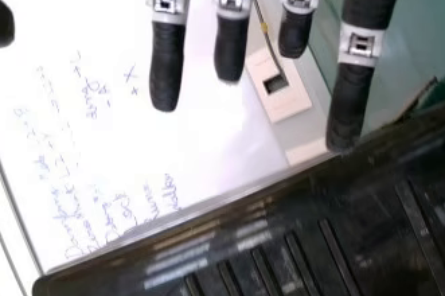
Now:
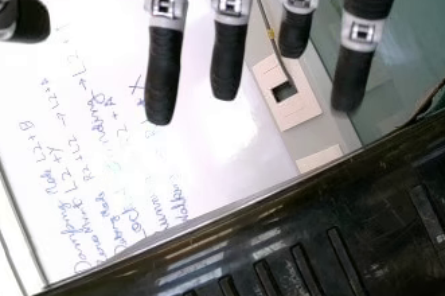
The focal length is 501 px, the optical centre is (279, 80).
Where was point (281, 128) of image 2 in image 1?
[272, 119]
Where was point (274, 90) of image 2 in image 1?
[266, 82]
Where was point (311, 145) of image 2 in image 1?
[300, 137]
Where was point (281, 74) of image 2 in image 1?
[273, 67]
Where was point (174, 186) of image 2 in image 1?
[165, 174]
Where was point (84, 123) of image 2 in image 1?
[78, 111]
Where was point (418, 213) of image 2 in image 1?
[403, 206]
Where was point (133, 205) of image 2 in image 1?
[125, 192]
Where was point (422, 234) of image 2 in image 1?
[406, 226]
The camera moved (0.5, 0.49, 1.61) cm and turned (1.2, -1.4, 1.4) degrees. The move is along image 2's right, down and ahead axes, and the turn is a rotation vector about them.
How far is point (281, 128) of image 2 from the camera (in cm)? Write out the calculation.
Match in image 1: (272, 119)
Lens distortion: small
Corrected for the turn = (272, 119) rotated by (-1.2, 1.4, -1.4) degrees = (285, 130)
Shift in x = 285 - 281 = 4 px, too small to triangulate
Estimated depth ≈ 69.4 cm
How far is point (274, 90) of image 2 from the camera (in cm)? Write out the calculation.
Match in image 1: (266, 82)
Lens distortion: small
Corrected for the turn = (266, 82) rotated by (-1.2, 1.4, -1.4) degrees = (278, 93)
Shift in x = 278 - 274 = 4 px, too small to triangulate
Estimated depth ≈ 69.8 cm
